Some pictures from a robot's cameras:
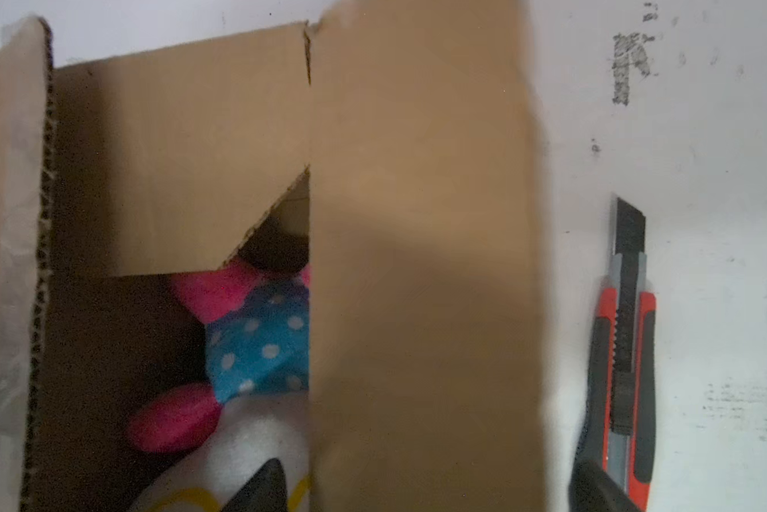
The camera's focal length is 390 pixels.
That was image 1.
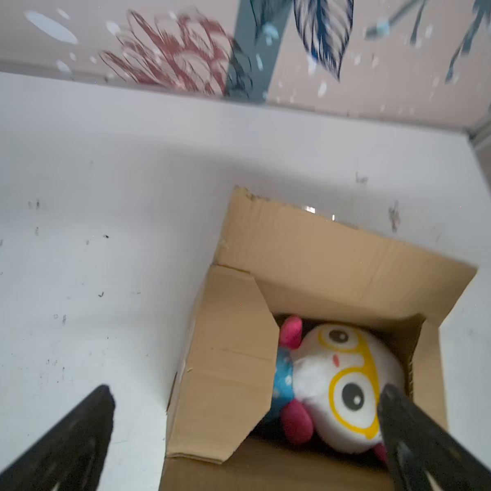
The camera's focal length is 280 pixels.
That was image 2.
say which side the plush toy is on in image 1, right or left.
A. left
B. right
A. left
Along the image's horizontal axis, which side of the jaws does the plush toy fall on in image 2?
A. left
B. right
B. right
